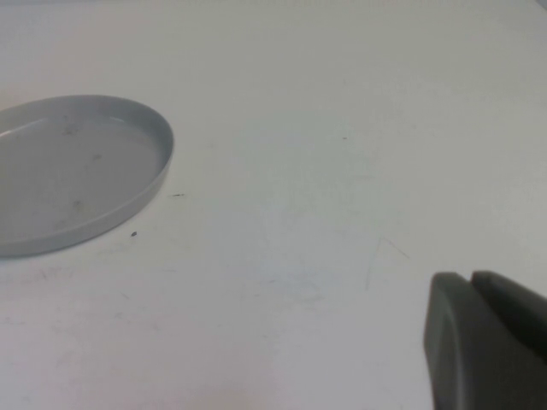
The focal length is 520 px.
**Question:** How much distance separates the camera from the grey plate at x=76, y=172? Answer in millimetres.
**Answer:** Estimated at 408 millimetres.

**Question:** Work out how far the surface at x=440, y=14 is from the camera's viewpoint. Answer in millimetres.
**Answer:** The surface at x=440, y=14 sits about 665 millimetres away.

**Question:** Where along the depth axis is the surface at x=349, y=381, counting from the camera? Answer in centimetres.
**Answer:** About 26.5 centimetres from the camera.

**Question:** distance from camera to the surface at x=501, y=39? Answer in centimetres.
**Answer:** It's roughly 60.0 centimetres from the lens.

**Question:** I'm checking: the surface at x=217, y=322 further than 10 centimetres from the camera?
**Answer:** yes

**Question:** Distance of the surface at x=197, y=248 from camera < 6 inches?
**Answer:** no

